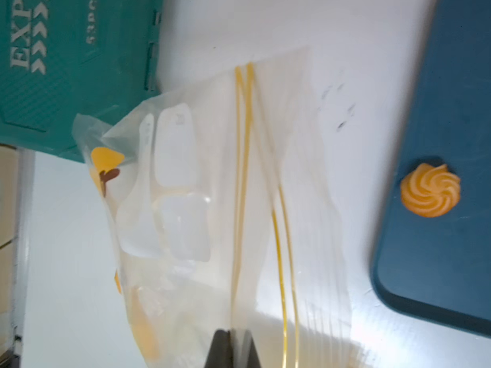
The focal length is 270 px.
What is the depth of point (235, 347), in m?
0.083
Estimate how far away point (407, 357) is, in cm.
25.0
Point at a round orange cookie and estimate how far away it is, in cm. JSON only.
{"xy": [431, 184], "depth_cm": 20.9}
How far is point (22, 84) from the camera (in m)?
0.228
